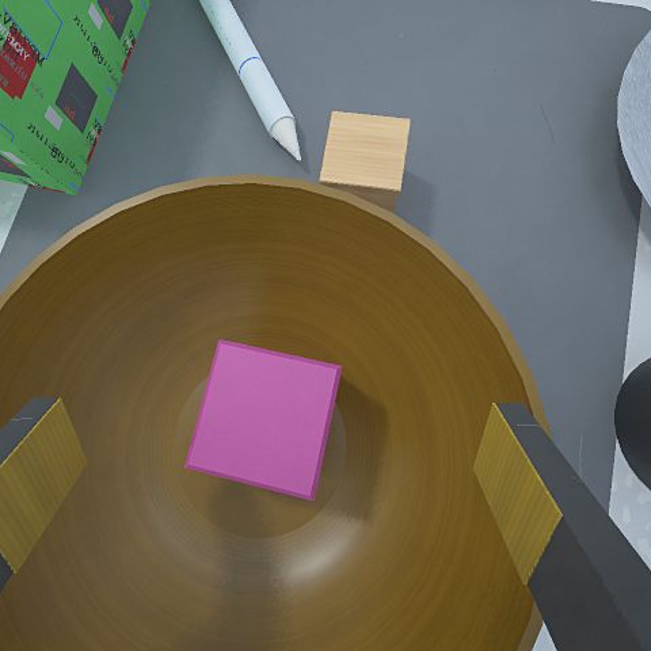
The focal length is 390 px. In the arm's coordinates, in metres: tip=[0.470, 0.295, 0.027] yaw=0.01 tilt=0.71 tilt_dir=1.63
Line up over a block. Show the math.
Block: at (265, 419)
Spot straight below the gripper: (282, 430)
Error right in the image ≈ -0.005 m
Error up in the image ≈ 0.003 m
Image right, in the arm's axes = (cos(yaw), sin(yaw)) = (cos(0.01), sin(0.01)) = (1.000, 0.010)
Image up, in the arm's axes = (-sin(yaw), cos(yaw)) = (-0.010, 1.000)
Move = error right · image right + error up · image up = -0.005 · (1.000, 0.010) + 0.003 · (-0.010, 1.000) = (-0.005, 0.003) m
Goal = tip + move = (0.470, 0.295) + (-0.005, 0.003) = (0.465, 0.298) m
Length of the move = √((-0.005)² + 0.003²) = 0.006 m
Lined up to begin with (within 0.02 m)? 0.006 < 0.02, so yes
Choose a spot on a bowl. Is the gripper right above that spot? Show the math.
Bowl: at (223, 541)
Spot straight below the gripper: (282, 430)
Error right in the image ≈ -0.027 m
Error up in the image ≈ -0.046 m
Image right, in the arm's axes = (cos(yaw), sin(yaw)) = (cos(0.01), sin(0.01)) = (1.000, 0.010)
Image up, in the arm's axes = (-sin(yaw), cos(yaw)) = (-0.010, 1.000)
Move = error right · image right + error up · image up = -0.027 · (1.000, 0.010) + (-0.046) · (-0.010, 1.000) = (-0.027, -0.046) m
Goal = tip + move = (0.470, 0.295) + (-0.027, -0.046) = (0.443, 0.249) m
Length of the move = √((-0.027)² + (-0.046)²) = 0.053 m
Lined up (within 0.02 m)? 0.053 ≥ 0.02, so no
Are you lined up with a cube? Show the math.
Cube: at (366, 156)
Spot straight below the gripper: (282, 430)
Error right in the image ≈ 0.029 m
Error up in the image ≈ 0.103 m
Image right, in the arm's axes = (cos(yaw), sin(yaw)) = (cos(0.01), sin(0.01)) = (1.000, 0.010)
Image up, in the arm's axes = (-sin(yaw), cos(yaw)) = (-0.010, 1.000)
Move = error right · image right + error up · image up = 0.029 · (1.000, 0.010) + 0.103 · (-0.010, 1.000) = (0.028, 0.103) m
Goal = tip + move = (0.470, 0.295) + (0.028, 0.103) = (0.498, 0.398) m
Length of the move = √(0.028² + 0.103²) = 0.107 m
Lined up (within 0.02 m)? 0.107 ≥ 0.02, so no
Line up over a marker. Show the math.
Marker: at (252, 73)
Spot straight below the gripper: (282, 430)
Error right in the image ≈ -0.021 m
Error up in the image ≈ 0.160 m
Image right, in the arm's axes = (cos(yaw), sin(yaw)) = (cos(0.01), sin(0.01)) = (1.000, 0.010)
Image up, in the arm's axes = (-sin(yaw), cos(yaw)) = (-0.010, 1.000)
Move = error right · image right + error up · image up = -0.021 · (1.000, 0.010) + 0.160 · (-0.010, 1.000) = (-0.023, 0.160) m
Goal = tip + move = (0.470, 0.295) + (-0.023, 0.160) = (0.447, 0.455) m
Length of the move = √((-0.023)² + 0.160²) = 0.162 m
Lined up to begin with (within 0.02 m)? 0.162 ≥ 0.02, so no
